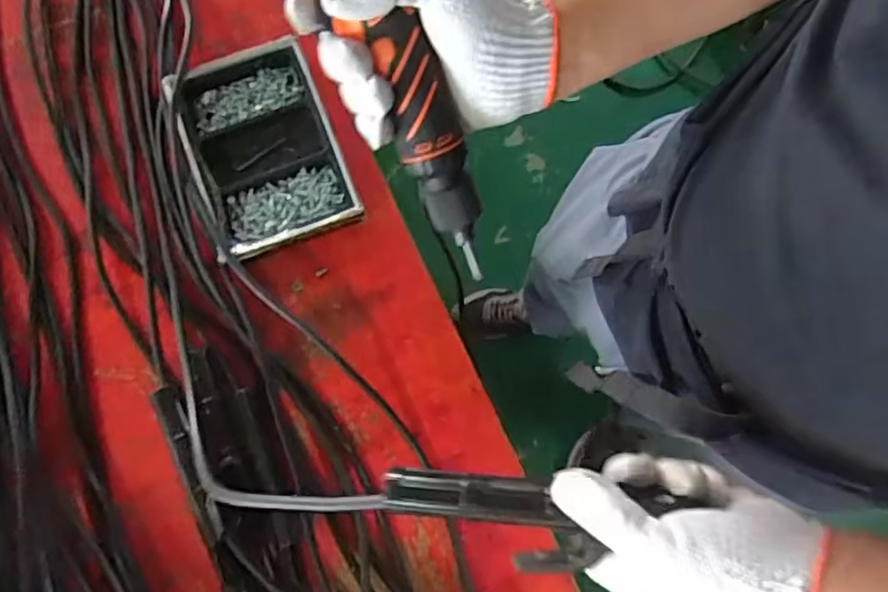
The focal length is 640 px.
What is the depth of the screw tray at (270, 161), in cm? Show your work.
Endpoints: (226, 56), (298, 241)
True span: about 21.5 cm
Apparent span = sqrt((298 - 226)^2 + (241 - 56)^2) = 199 px
Depth = focal length * true span / apparent span = 640 * 21.5 / 199 = 69.1 cm
